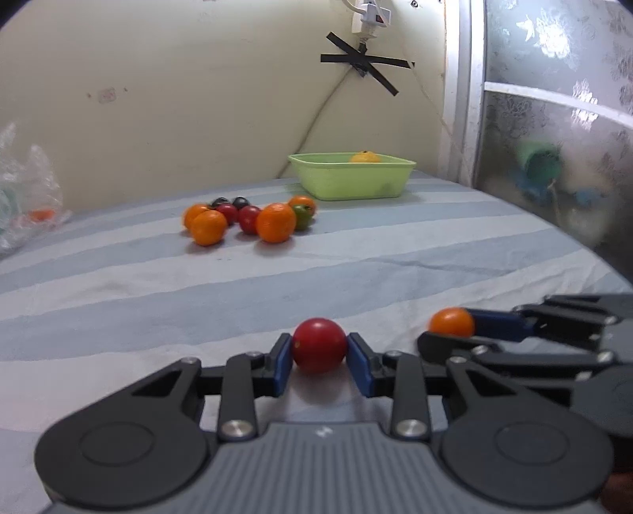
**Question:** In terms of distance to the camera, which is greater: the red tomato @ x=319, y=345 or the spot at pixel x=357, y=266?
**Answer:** the spot at pixel x=357, y=266

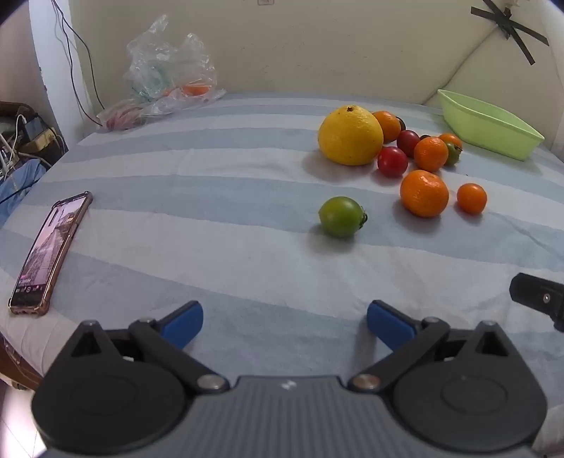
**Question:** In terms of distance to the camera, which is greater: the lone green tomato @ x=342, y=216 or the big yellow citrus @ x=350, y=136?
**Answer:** the big yellow citrus

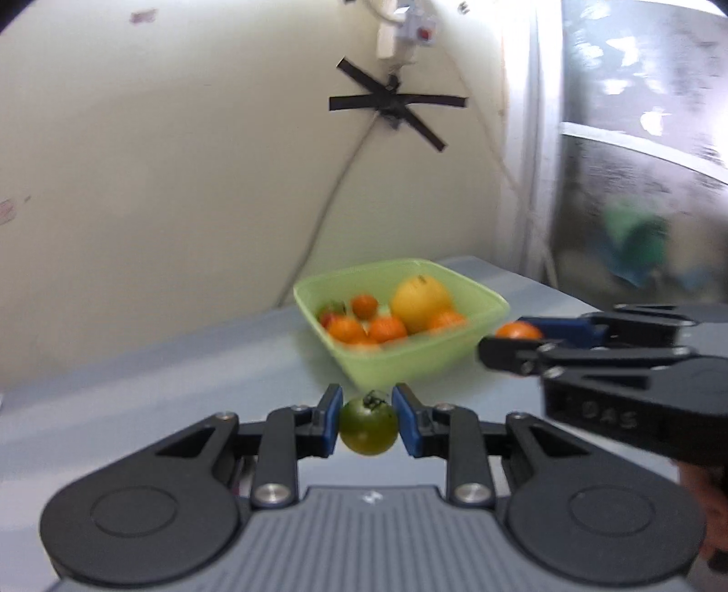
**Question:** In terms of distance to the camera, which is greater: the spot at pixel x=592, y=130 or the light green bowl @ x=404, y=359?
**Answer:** the spot at pixel x=592, y=130

